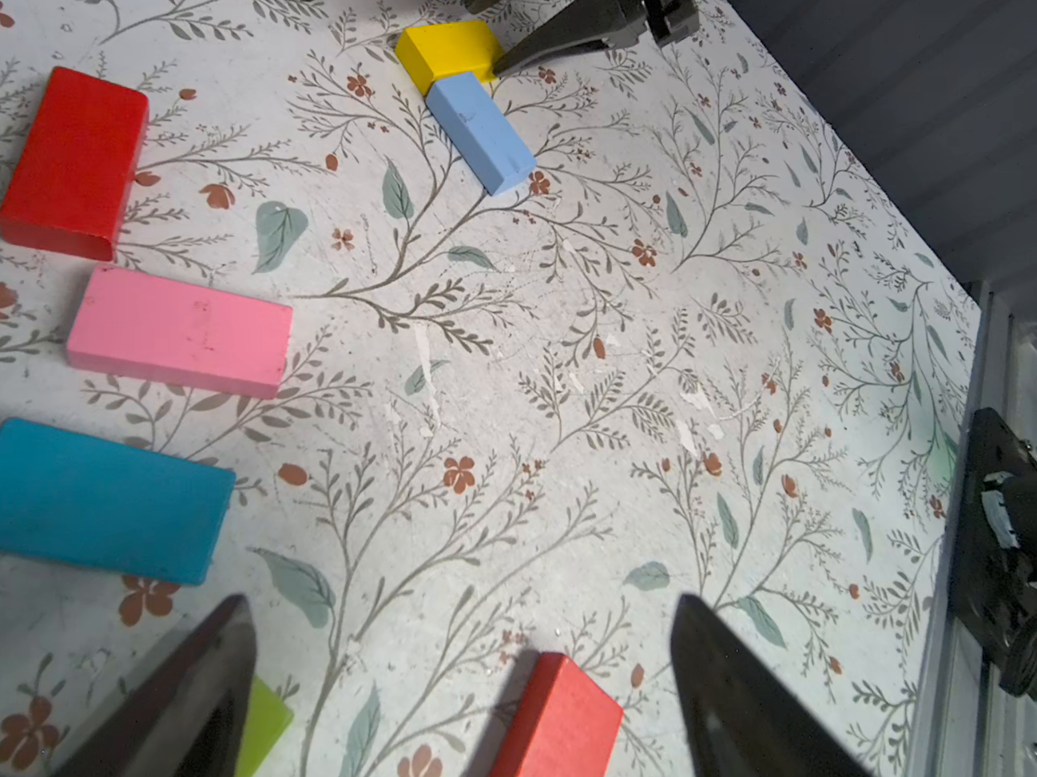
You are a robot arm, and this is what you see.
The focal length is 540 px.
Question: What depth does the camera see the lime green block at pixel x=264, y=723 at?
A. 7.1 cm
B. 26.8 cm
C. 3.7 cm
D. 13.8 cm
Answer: D.

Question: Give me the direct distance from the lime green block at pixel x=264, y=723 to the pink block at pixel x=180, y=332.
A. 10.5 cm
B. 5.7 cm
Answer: A.

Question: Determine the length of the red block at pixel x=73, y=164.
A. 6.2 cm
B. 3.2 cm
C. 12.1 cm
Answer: A.

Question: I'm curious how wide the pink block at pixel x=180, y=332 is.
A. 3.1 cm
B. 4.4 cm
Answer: A.

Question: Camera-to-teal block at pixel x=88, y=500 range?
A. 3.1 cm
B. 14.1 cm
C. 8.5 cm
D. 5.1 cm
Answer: B.

